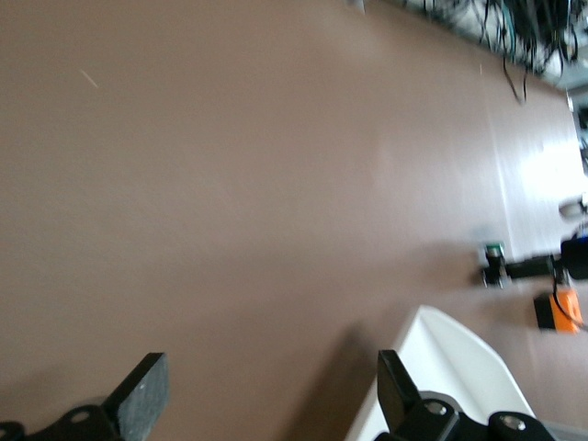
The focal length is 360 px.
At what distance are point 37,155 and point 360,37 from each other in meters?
0.414

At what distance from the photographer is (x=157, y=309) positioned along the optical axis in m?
0.273

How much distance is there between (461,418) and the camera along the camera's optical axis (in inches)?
4.09

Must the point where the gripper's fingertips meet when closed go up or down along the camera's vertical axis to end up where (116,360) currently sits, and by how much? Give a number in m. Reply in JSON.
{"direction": "down", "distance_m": 0.034}

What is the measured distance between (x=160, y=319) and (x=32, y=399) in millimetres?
87

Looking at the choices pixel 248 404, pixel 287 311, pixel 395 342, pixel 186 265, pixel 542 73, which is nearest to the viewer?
pixel 186 265

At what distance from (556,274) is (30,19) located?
0.738 metres

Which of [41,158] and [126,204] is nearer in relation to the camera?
[41,158]

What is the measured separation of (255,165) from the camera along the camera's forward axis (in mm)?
346

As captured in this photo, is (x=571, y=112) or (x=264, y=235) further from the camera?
(x=571, y=112)

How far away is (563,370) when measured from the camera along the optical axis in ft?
2.887

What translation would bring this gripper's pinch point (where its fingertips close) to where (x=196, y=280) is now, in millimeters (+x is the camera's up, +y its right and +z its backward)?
(16, -73, -131)

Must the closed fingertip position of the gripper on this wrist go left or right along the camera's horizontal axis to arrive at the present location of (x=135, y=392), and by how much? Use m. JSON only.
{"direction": "left", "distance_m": 0.045}

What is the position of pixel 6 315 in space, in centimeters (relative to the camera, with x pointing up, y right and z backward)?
(-5.6, -17.7, -21.5)

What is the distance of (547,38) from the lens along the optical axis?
0.917 meters

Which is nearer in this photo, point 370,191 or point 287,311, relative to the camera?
point 287,311

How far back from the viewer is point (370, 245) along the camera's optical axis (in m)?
0.445

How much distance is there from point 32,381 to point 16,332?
0.107ft

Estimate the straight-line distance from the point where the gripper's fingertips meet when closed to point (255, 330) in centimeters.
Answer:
16.8

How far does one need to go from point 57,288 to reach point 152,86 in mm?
169

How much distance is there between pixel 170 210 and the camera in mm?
287

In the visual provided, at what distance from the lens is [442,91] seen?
0.620m

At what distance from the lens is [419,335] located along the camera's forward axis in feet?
1.308

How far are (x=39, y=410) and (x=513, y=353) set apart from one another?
0.764 metres

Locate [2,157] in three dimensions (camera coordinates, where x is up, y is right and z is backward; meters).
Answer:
(0.042, -0.185, -0.221)

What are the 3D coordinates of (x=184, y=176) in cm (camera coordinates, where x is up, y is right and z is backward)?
(4.0, -9.4, -29.8)

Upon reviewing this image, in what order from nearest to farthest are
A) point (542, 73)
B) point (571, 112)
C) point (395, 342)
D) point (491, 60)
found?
point (395, 342), point (491, 60), point (542, 73), point (571, 112)
